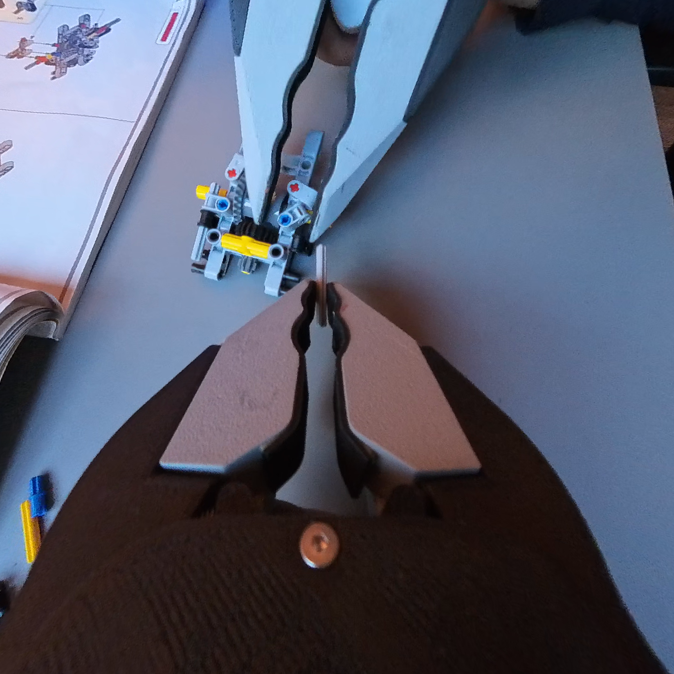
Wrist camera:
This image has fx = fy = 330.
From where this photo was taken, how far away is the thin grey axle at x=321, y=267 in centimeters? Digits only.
14.5

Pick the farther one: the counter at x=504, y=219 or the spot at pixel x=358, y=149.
counter at x=504, y=219

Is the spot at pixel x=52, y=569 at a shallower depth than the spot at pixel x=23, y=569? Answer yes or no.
Yes.

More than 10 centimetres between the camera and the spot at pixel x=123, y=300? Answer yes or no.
Yes.

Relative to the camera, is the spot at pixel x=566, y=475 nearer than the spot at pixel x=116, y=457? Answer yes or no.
No.

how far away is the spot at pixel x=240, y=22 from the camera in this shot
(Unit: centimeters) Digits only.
11.1

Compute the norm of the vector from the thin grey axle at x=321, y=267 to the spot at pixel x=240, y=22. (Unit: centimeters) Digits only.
9.5

